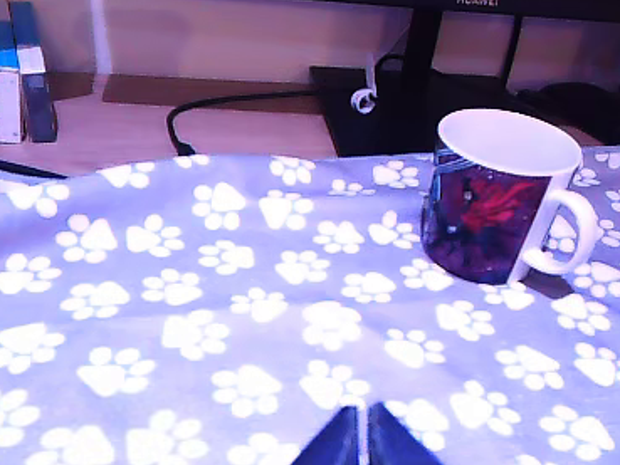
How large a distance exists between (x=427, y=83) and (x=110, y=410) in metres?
0.46

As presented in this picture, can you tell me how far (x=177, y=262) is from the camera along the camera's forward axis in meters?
0.43

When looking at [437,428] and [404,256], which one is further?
[404,256]

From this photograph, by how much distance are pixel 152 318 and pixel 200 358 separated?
3.8 cm

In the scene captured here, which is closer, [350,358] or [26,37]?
[350,358]

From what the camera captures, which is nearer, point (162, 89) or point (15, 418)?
point (15, 418)

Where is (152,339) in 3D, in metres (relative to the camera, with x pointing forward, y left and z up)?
(0.373, 0.078, -0.053)

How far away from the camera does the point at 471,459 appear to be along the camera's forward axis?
33.7cm

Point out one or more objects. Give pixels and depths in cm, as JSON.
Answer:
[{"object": "table", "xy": [91, 355], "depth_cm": 35.8}]

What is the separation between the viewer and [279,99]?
2.157 ft

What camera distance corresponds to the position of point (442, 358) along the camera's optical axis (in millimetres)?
392

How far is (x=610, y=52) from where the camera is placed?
738 mm

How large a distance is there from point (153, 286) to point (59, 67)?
31.6 cm

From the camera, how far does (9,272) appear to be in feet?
1.31

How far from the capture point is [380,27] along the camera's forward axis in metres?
0.68

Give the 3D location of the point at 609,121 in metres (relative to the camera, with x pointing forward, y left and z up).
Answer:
(0.671, -0.265, 0.098)

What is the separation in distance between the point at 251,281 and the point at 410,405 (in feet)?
0.39

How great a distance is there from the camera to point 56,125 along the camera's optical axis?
21.97 inches
